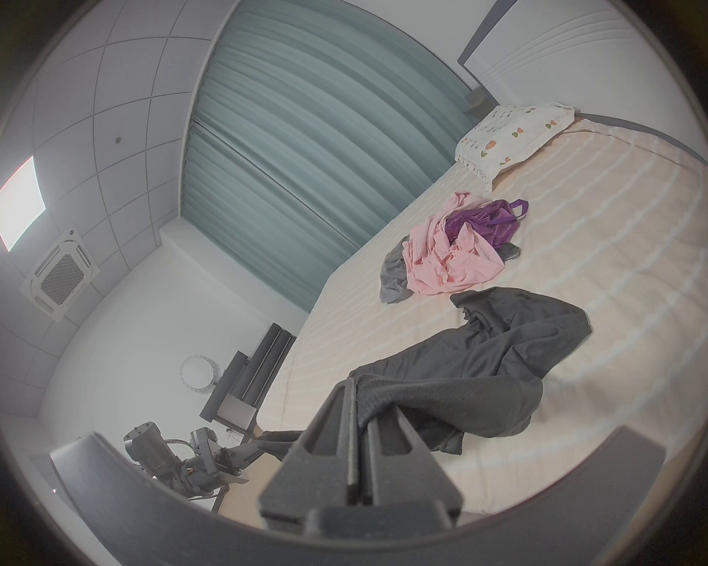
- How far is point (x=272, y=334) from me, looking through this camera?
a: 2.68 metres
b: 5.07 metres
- a: 2.68 metres
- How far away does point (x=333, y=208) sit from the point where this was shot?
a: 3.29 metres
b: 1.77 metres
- b: 1.77 metres
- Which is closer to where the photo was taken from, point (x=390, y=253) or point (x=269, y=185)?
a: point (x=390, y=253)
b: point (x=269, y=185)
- a: point (x=390, y=253)
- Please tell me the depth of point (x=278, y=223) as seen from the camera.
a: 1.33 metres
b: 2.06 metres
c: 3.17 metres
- b: 2.06 metres
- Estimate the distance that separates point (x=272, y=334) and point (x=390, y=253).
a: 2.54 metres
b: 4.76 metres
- a: 2.54 metres
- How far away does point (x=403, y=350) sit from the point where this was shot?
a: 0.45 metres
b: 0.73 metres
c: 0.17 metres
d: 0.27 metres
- a: 0.45 metres
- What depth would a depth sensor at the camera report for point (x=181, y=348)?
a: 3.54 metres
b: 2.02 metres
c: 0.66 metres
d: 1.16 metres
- b: 2.02 metres
